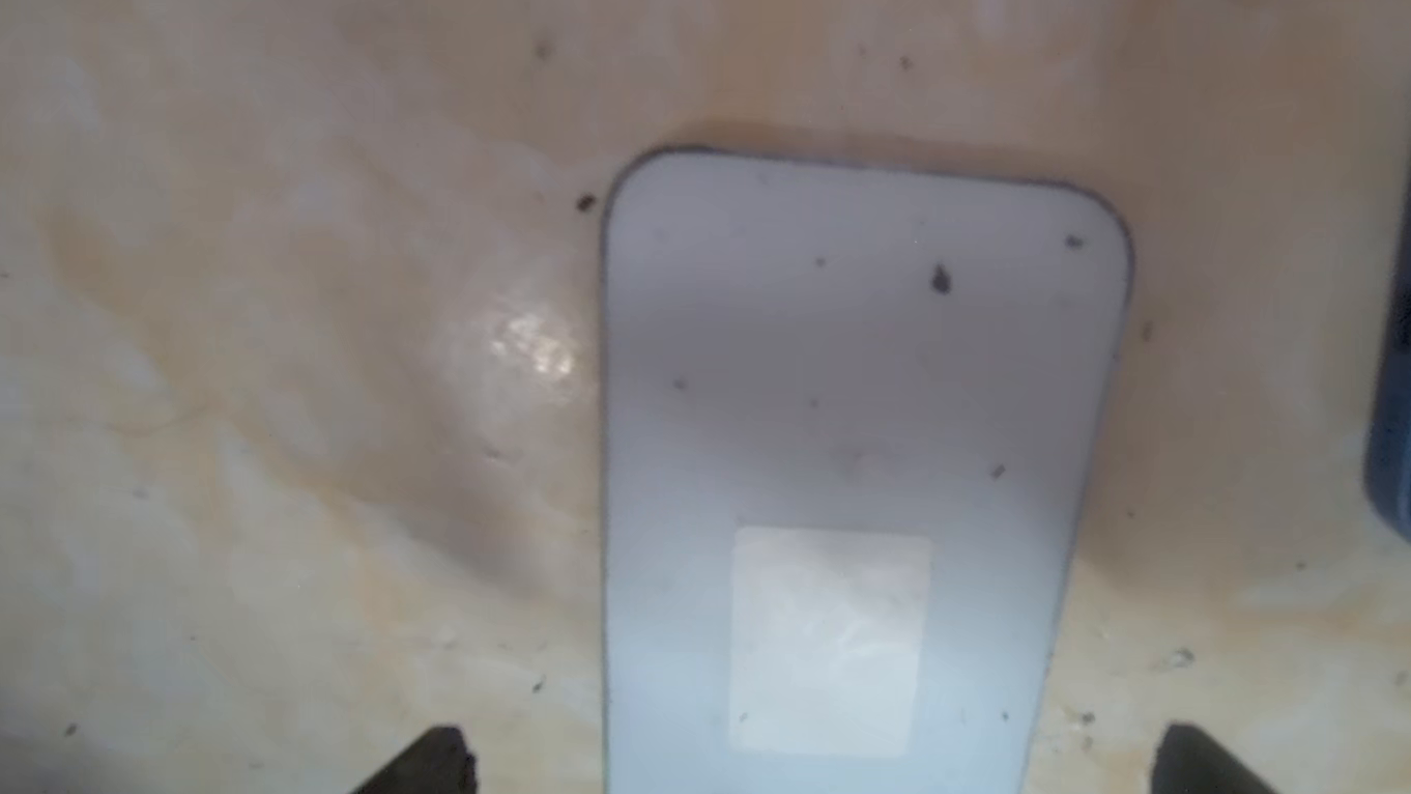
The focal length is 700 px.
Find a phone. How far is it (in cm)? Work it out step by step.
Pixel: (861, 330)
Endpoints: (605, 559), (1060, 605)
Apparent size = sqrt((1060 - 605)^2 + (605 - 559)^2) = 457 px
Actual size: about 7.2 cm
Distance from the camera = focal length * actual size / apparent size = 700 * 7.2 / 457 = 11.0 cm
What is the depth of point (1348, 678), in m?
0.121
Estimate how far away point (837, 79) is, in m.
0.092
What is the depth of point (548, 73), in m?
0.092
